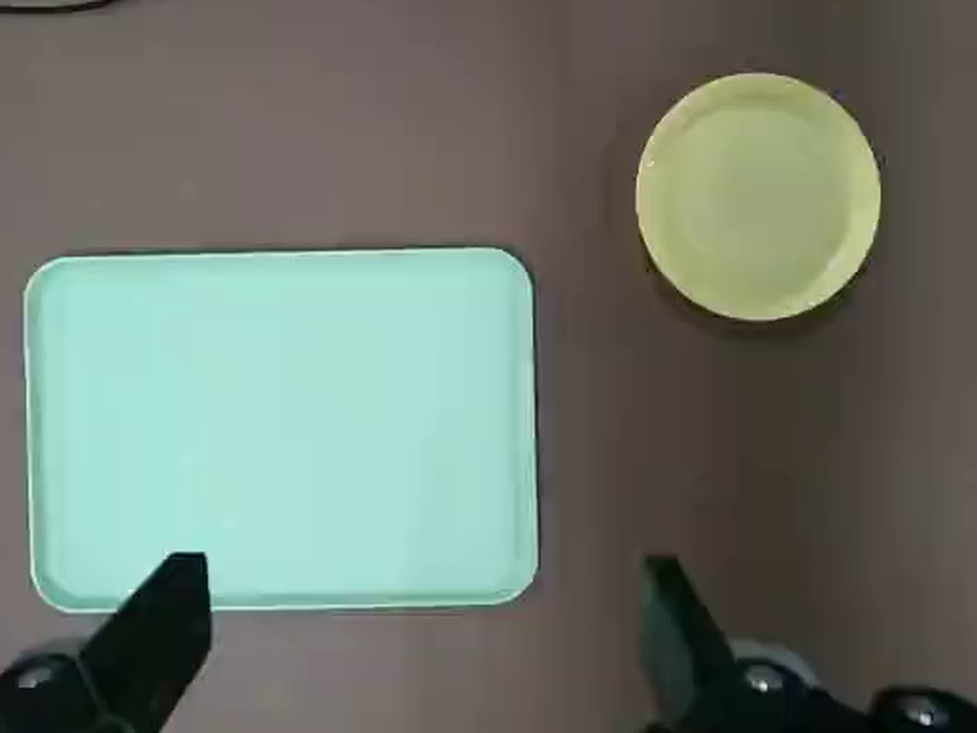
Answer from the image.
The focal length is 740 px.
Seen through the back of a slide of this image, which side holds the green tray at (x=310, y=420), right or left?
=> Right
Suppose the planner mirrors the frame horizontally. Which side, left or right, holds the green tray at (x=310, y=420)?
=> Right
